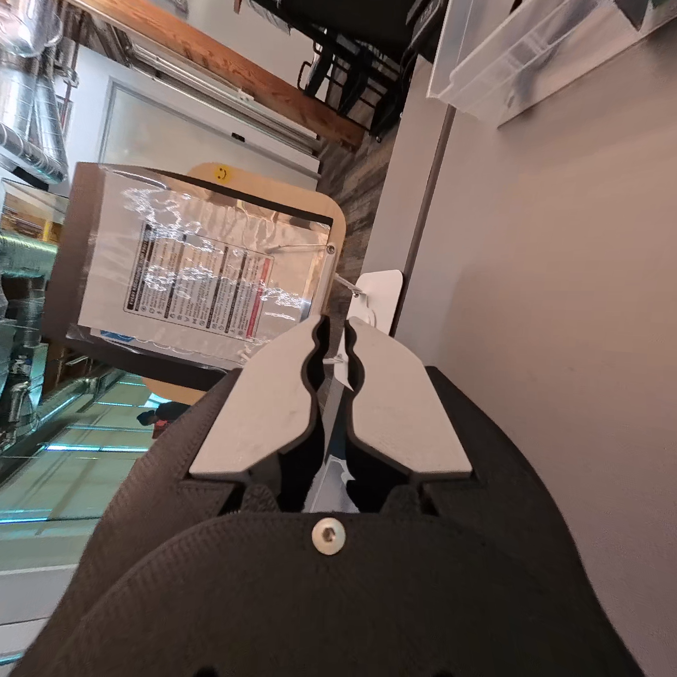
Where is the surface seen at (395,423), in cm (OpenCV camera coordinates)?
(1.5, 2.3, 7.6)

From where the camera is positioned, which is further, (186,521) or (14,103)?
(14,103)

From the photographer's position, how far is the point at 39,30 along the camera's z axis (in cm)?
201.2

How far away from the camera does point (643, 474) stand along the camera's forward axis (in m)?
0.18

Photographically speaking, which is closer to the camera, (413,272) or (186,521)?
(186,521)

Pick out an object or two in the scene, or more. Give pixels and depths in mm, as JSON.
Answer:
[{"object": "plastic-covered sign board", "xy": [206, 263], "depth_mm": 395}, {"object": "white table", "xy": [550, 330], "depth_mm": 250}]

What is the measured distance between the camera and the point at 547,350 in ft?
0.82

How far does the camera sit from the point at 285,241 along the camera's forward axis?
0.40 meters

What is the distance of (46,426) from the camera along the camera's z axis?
444.7 cm

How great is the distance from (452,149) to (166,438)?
512mm

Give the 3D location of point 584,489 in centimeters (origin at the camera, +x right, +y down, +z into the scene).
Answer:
(17.9, 11.0, 20.7)

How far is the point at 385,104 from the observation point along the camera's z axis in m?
2.21

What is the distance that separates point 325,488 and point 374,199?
235.9 centimetres

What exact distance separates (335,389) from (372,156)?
2.58 metres

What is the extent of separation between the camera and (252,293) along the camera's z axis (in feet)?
1.32

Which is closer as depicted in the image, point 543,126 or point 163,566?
point 163,566

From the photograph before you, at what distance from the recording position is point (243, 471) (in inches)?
2.50

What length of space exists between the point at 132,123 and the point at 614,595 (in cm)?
462.0
